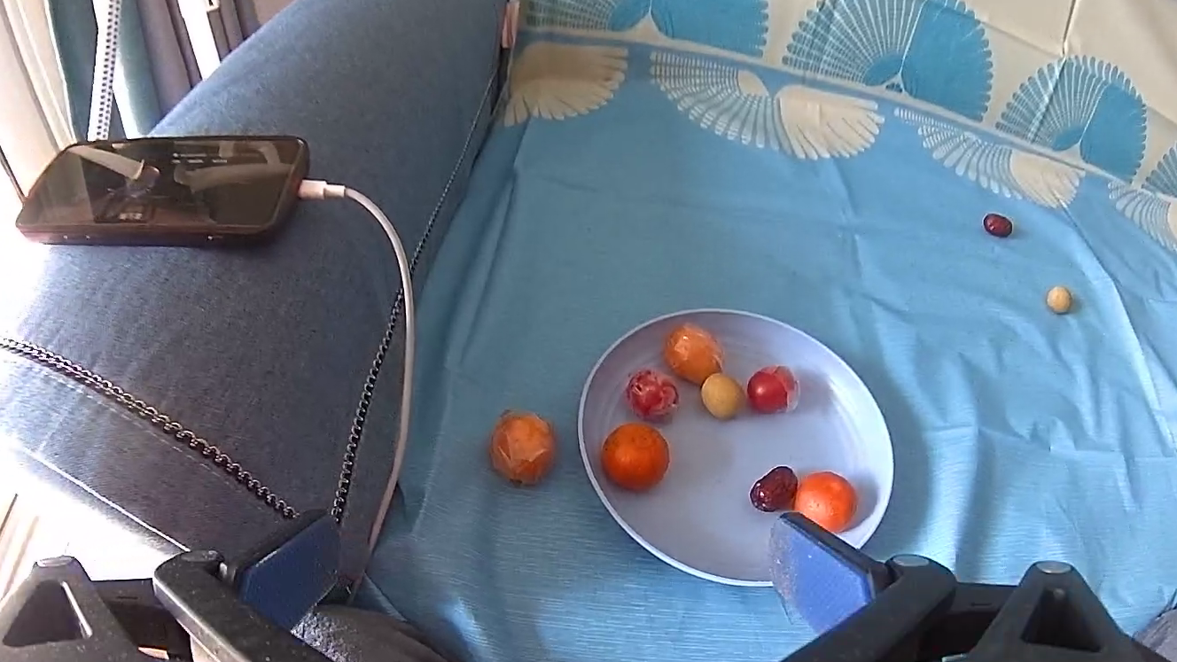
Prompt: Using the wrist camera's axes, express the position of the whole plate seen at (x=844, y=413) relative to the orange seen at (x=522, y=446) as left/right, up/down and forward/back distances.
Response: 20.7 cm right / 1.2 cm up / 4.5 cm forward

Prompt: Imagine sliding the phone seen at (x=166, y=191) to where the orange seen at (x=522, y=446) is: how far left/right, up/down and forward/back does it go, by the camera's axes?
Response: 17.6 cm right / 13.1 cm down / 8.0 cm forward

Prompt: Does the width of the orange seen at (x=522, y=446) exceed 2 cm? Reply YES or NO.
Response: YES

